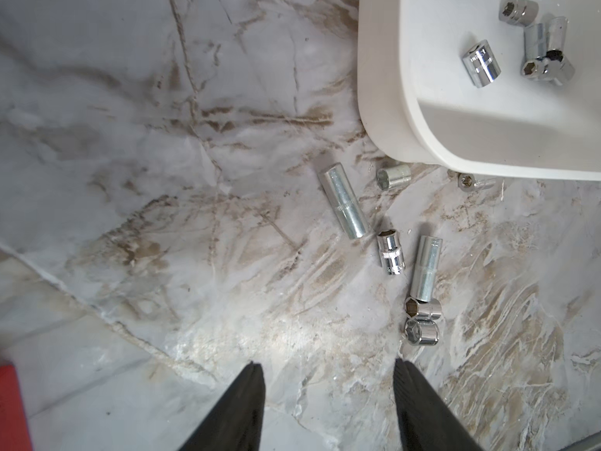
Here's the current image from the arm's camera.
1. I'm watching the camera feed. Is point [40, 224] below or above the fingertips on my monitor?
above
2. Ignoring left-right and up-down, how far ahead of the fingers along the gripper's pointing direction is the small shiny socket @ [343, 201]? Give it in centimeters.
9.3cm
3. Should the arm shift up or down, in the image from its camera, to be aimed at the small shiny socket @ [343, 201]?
up
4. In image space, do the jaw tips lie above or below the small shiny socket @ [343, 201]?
below
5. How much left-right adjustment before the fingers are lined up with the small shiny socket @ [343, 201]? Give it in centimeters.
right by 0.8cm
